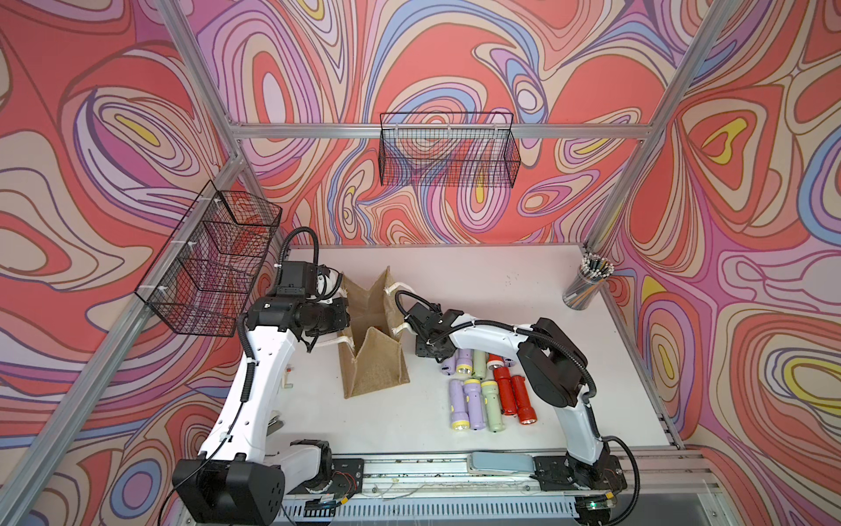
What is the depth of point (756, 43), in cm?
64.1
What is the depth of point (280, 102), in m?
0.863
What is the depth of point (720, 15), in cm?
70.1
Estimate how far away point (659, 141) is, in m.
0.910
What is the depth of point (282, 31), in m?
0.754
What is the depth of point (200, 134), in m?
0.814
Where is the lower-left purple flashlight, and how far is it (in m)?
(460, 422), 0.800 m
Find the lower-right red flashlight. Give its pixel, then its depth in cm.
(527, 413), 81.7 cm
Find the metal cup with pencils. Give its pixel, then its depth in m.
(593, 270), 0.920 m
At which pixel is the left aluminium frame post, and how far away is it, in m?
(242, 153), 0.946 m
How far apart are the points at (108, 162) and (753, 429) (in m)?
1.337
